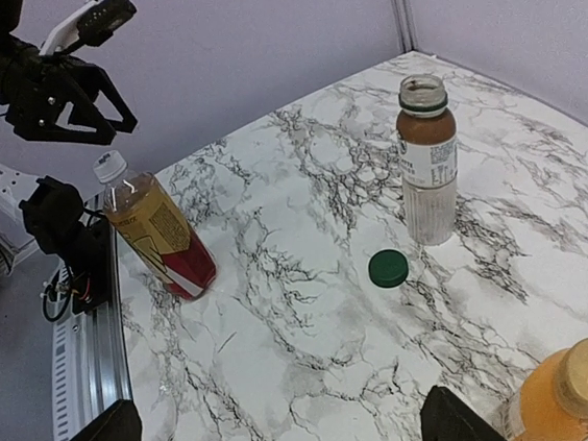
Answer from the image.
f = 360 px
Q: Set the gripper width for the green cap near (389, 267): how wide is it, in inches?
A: 1.6 in
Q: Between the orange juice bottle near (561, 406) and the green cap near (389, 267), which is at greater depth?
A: the green cap
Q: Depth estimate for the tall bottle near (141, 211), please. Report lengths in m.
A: 0.321 m
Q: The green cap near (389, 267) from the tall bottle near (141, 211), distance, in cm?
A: 24.3 cm
